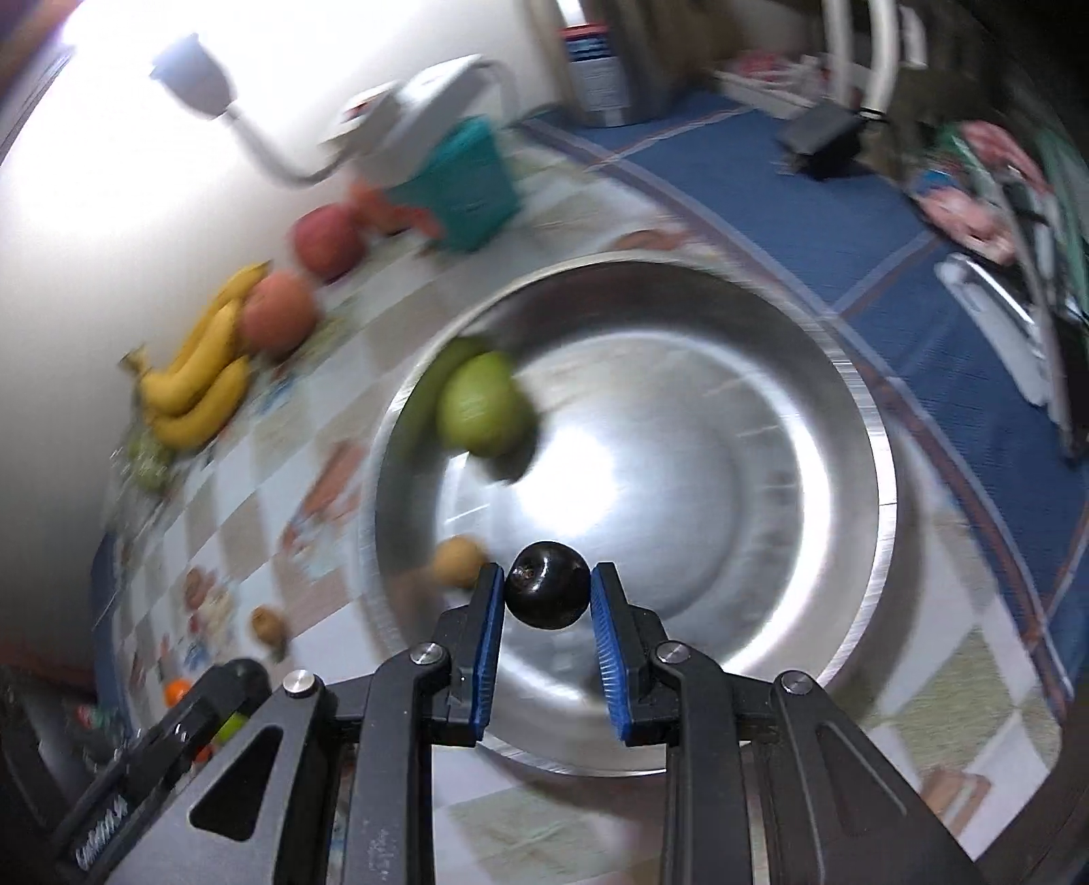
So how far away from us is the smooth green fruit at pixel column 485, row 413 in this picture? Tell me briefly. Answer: Somewhere near 0.181 m.
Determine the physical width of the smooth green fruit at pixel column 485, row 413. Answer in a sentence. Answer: That'd be about 0.043 m.
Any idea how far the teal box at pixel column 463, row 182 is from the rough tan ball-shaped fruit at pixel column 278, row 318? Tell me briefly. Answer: 0.182 m or so.
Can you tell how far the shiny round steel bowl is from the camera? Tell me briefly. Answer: Roughly 0.175 m from the viewpoint.
